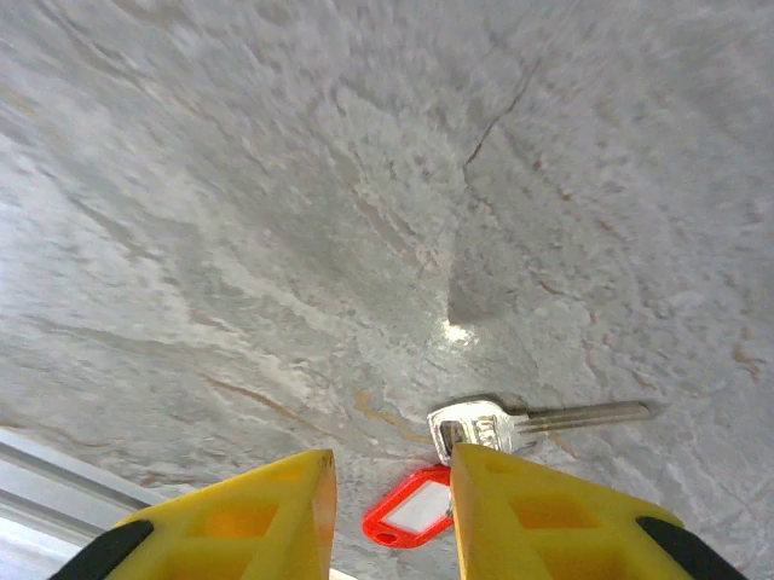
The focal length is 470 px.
Still short of the red tag after the jaws advance 2 centimetres straight ahead? Answer: Yes
the depth at the silver key in centimetres? Round it. Answer: Roughly 12 centimetres
Can you confirm the jaws are lined up with the silver key to within 1.4 centimetres? Answer: No
Does the robot need to move its hand up or down, as its camera sees things, to point at the red tag? Answer: Down
